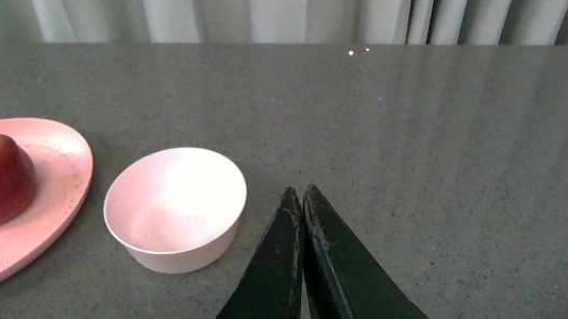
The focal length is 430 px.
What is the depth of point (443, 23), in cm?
68.7
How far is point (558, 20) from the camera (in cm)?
67.0
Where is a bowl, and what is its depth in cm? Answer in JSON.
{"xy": [173, 206], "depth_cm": 41.6}
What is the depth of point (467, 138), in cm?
50.8
